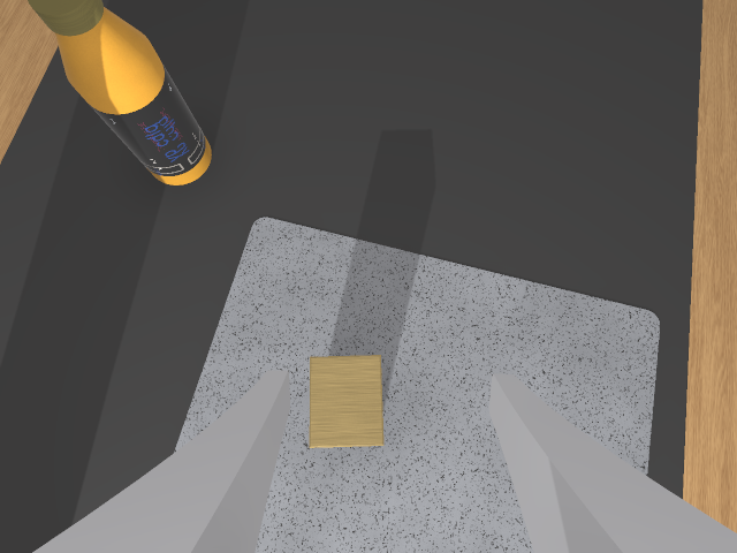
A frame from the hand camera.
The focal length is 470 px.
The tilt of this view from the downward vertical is 16 degrees.
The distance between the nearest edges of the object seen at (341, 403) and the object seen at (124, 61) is 184 mm.
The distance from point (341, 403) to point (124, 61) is 220 mm.
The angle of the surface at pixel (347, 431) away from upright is 90 degrees.
